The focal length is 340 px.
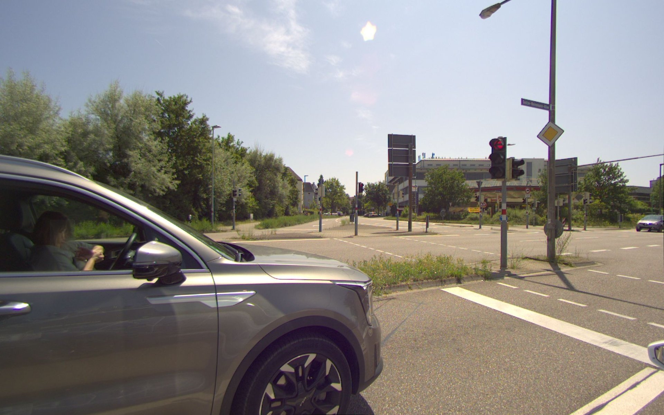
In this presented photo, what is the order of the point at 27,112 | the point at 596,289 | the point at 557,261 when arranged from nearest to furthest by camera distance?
1. the point at 596,289
2. the point at 557,261
3. the point at 27,112

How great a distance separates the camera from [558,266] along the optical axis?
9.47 meters

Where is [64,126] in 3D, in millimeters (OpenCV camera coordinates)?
(-14865, -4412, 18717)

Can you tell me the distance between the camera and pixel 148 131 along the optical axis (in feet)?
83.1

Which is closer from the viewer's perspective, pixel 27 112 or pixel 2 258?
pixel 2 258

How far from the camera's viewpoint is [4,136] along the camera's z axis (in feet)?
51.4

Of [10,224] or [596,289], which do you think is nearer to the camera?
[10,224]

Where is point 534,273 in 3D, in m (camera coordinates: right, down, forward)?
(4.89, 1.48, 8.31)

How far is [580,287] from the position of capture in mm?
6861

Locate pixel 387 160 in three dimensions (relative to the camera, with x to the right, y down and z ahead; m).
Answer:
(3.76, -3.41, 24.42)

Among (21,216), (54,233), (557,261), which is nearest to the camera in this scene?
(54,233)

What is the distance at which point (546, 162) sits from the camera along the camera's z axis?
34129mm

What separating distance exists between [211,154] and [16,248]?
3046cm

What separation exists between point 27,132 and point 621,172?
2607 inches

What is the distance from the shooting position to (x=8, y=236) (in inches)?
87.1

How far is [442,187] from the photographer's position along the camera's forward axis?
190 feet

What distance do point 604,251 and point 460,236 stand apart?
21.3 feet

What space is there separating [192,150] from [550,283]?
25.5 metres

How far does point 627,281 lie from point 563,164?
98.4 ft

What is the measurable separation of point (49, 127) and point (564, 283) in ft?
76.1

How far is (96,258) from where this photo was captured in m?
2.86

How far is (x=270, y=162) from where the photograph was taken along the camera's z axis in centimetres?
4339

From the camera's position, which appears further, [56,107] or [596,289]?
[56,107]
